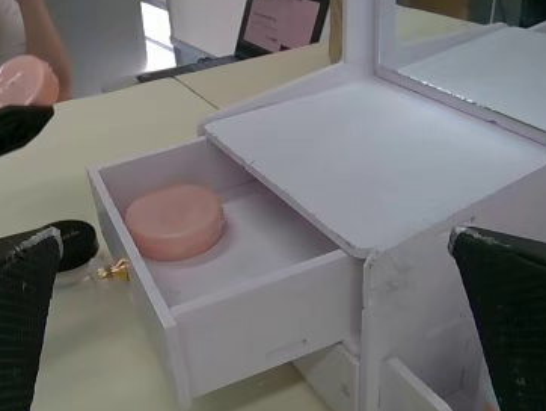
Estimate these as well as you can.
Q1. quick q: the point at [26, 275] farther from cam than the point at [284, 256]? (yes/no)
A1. no

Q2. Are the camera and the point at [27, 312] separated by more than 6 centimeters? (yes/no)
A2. yes

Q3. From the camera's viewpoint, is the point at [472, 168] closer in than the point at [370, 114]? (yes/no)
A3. yes

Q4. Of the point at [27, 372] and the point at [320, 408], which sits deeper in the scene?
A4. The point at [320, 408], it's more distant.

